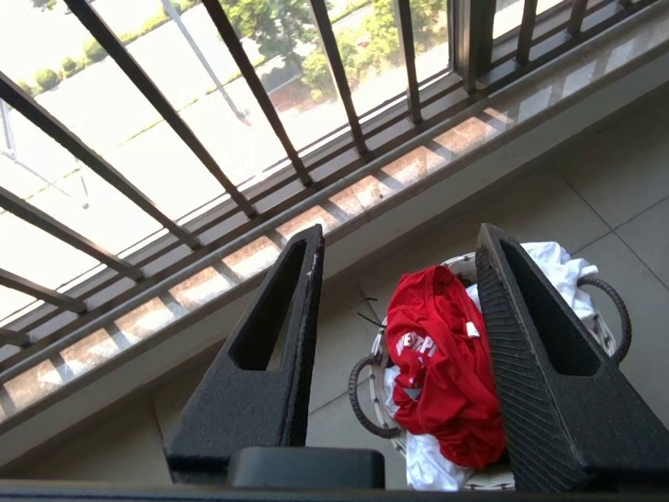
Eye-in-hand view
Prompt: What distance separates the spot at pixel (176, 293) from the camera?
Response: 101.6 cm

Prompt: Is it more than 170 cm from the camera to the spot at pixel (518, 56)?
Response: No

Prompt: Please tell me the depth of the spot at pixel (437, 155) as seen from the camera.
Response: 100.3 cm

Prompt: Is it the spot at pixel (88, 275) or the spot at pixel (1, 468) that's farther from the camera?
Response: The spot at pixel (1, 468)

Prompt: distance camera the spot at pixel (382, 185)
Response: 100.1 cm

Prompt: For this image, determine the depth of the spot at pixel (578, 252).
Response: 108.3 cm

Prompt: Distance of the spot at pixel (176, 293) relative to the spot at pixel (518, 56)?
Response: 91.0 cm

